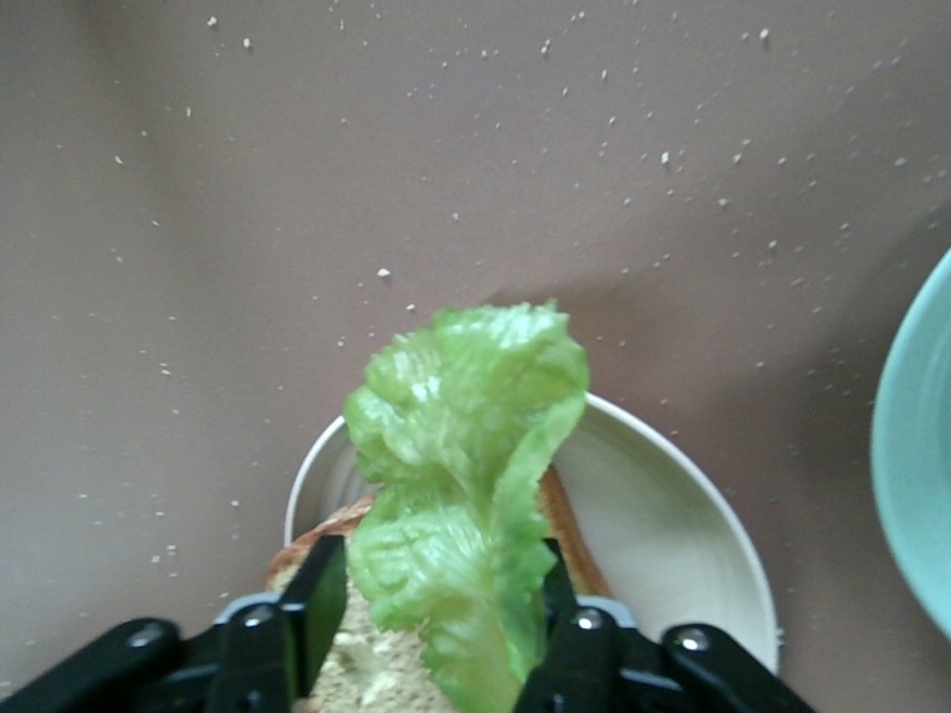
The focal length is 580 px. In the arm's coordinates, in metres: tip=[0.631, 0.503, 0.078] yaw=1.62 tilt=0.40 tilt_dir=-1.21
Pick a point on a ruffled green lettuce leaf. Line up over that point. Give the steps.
Ruffled green lettuce leaf: at (461, 477)
Going straight down, the gripper lands at: (441, 568)
Error right in the image ≈ 0.006 m
Error up in the image ≈ 0.029 m
Image right, in the arm's axes = (cos(yaw), sin(yaw)) = (cos(1.62), sin(1.62)) = (-0.049, 0.999)
Image up, in the arm's axes = (-sin(yaw), cos(yaw)) = (-0.999, -0.049)
Move = error right × image right + error up × image up = 0.006 × (-0.049, 0.999) + 0.029 × (-0.999, -0.049) = (-0.029, 0.005) m
Target = tip + move = (0.631, 0.503) + (-0.029, 0.005) = (0.602, 0.508) m
Distance to move = √((-0.029)² + 0.005²) = 0.029 m
Lined up already (within 0.02 m)? 0.029 ≥ 0.02, so no
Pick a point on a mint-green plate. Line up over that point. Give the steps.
Mint-green plate: at (922, 477)
Going straight down, the gripper lands at: (441, 568)
Error right in the image ≈ 0.127 m
Error up in the image ≈ 0.023 m
Image right, in the arm's axes = (cos(yaw), sin(yaw)) = (cos(1.62), sin(1.62)) = (-0.049, 0.999)
Image up, in the arm's axes = (-sin(yaw), cos(yaw)) = (-0.999, -0.049)
Move = error right × image right + error up × image up = 0.127 × (-0.049, 0.999) + 0.023 × (-0.999, -0.049) = (-0.029, 0.126) m
Target = tip + move = (0.631, 0.503) + (-0.029, 0.126) = (0.602, 0.629) m
Distance to move = √((-0.029)² + 0.126²) = 0.129 m
Lined up already (within 0.02 m)? 0.129 ≥ 0.02, so no
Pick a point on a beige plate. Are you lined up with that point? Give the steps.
Beige plate: at (667, 504)
Going straight down, the gripper lands at: (441, 568)
Error right in the image ≈ 0.058 m
Error up in the image ≈ -0.002 m
Image right, in the arm's axes = (cos(yaw), sin(yaw)) = (cos(1.62), sin(1.62)) = (-0.049, 0.999)
Image up, in the arm's axes = (-sin(yaw), cos(yaw)) = (-0.999, -0.049)
Move = error right × image right + error up × image up = 0.058 × (-0.049, 0.999) + (-0.002) × (-0.999, -0.049) = (-0.001, 0.058) m
Target = tip + move = (0.631, 0.503) + (-0.001, 0.058) = (0.630, 0.561) m
Distance to move = √((-0.001)² + 0.058²) = 0.058 m
Lined up (within 0.02 m)? 0.058 ≥ 0.02, so no
